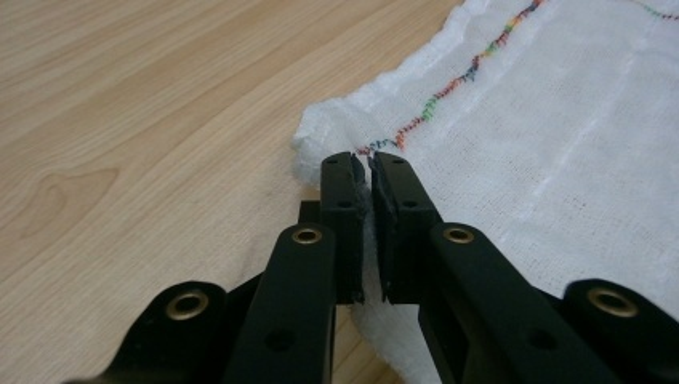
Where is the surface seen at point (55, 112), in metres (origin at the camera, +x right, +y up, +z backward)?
(-0.123, 0.034, -0.149)

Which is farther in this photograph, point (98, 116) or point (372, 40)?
point (372, 40)

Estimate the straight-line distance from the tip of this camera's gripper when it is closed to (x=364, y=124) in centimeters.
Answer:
4.4

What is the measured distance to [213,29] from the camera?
0.178 m

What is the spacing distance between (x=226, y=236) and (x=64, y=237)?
0.058 meters

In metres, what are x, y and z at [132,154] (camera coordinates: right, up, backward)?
(-0.085, 0.016, -0.141)

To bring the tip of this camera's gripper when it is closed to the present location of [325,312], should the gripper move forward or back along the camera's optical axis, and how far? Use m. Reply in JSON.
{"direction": "back", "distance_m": 0.052}

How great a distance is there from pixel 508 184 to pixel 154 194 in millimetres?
136

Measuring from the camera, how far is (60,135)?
0.144 meters

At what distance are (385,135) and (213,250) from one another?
8.0cm

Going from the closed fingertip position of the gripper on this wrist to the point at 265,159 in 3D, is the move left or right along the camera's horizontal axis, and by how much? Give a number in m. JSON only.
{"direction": "left", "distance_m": 0.035}

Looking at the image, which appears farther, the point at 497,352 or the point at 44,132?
the point at 44,132

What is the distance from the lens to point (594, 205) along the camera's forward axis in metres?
0.129

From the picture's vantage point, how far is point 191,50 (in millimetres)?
170

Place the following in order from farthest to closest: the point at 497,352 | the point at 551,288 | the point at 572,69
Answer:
the point at 572,69
the point at 551,288
the point at 497,352

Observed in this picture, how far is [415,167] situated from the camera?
13.6 cm

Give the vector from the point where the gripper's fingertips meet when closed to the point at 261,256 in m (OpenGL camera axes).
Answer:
(-0.032, -0.028, -0.016)

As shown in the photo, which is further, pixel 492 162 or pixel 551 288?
pixel 492 162

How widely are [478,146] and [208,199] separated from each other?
0.110 meters

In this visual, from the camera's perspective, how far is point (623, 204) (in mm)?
130

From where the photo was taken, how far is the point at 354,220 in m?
0.082

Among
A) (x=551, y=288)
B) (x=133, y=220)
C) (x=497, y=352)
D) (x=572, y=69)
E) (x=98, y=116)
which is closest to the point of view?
(x=497, y=352)

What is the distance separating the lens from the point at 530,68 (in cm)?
17.3

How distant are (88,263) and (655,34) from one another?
291mm

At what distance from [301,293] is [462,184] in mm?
91

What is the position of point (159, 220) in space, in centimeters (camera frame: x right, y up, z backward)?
(-6.7, -1.0, -12.9)

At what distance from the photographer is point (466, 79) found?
0.167m
